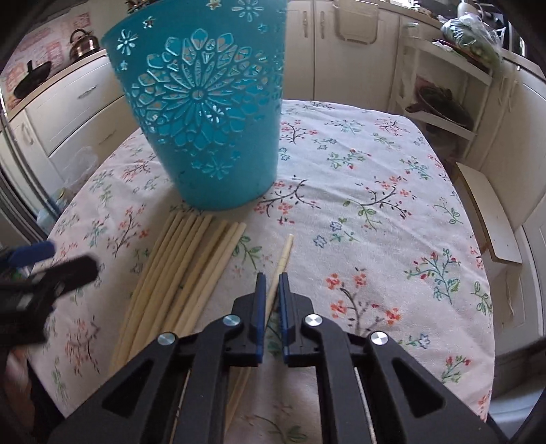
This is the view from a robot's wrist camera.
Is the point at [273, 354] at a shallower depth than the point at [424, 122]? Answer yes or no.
yes

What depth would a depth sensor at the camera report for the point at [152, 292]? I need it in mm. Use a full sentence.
The distance between the lens and the point at [152, 292] is 112 millimeters.

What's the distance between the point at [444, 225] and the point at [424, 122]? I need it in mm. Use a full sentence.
Between the point at [444, 225] and the point at [424, 122], the distance is 608 millimeters.

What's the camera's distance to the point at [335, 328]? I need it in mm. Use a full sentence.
In this image, the depth of the point at [335, 328] is roughly 71 millimeters.

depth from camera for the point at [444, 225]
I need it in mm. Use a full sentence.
The distance from the camera to the point at [444, 225] comes out to 122 millimeters.

